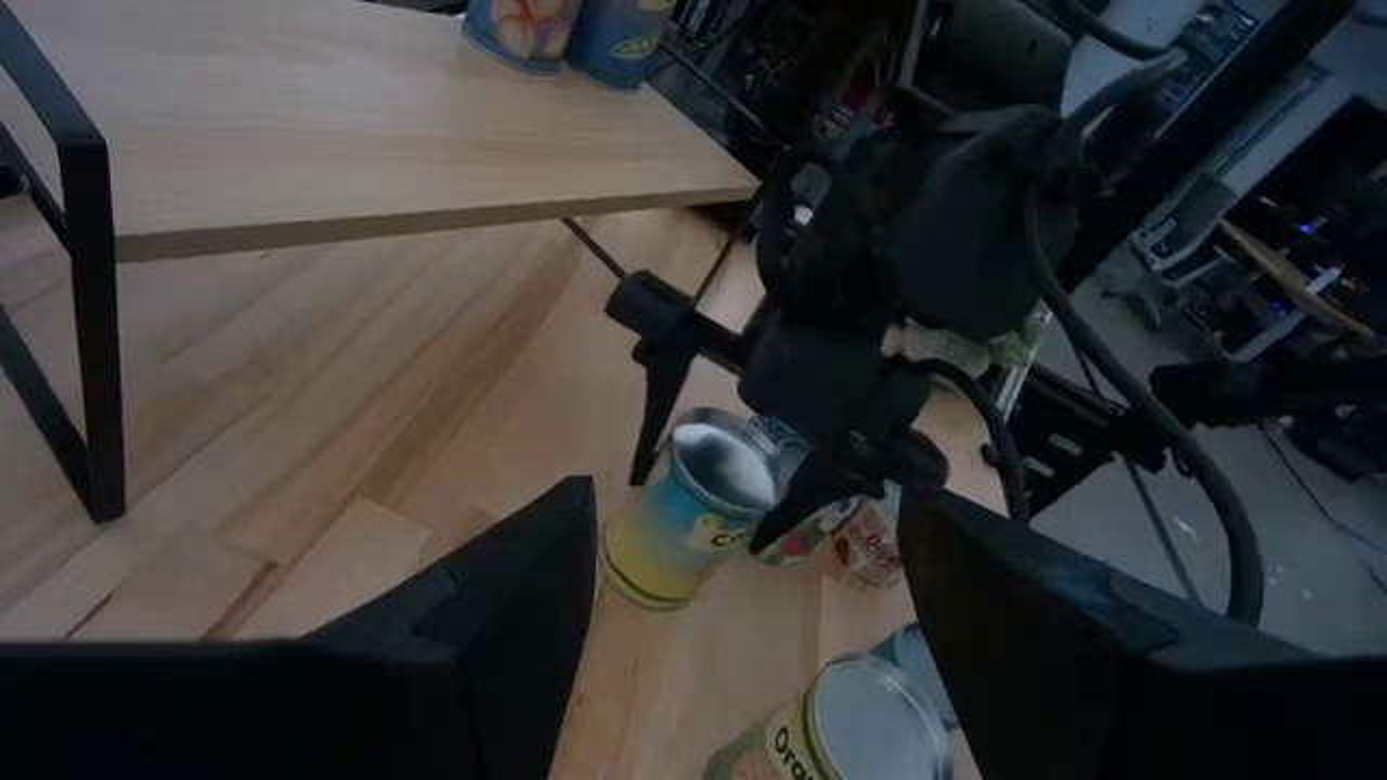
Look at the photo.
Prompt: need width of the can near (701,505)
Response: 59mm.

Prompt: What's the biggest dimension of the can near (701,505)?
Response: 117mm.

